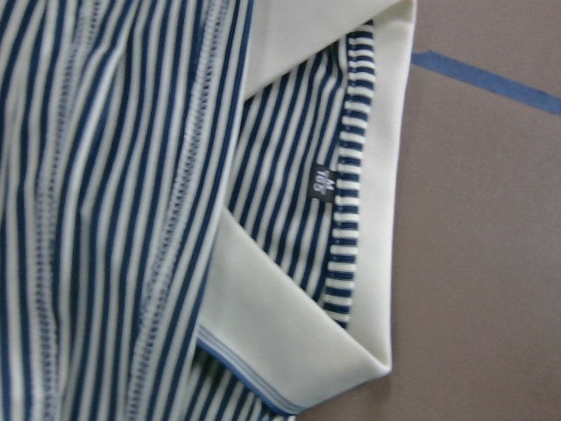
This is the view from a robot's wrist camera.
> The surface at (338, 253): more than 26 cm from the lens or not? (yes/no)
No
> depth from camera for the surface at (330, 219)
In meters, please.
About 0.166 m
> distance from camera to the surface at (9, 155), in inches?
About 5.7 in
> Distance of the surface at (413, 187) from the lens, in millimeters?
About 185 mm
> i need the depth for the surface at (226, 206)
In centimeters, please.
About 16.2 cm
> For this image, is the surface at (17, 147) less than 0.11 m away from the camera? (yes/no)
No
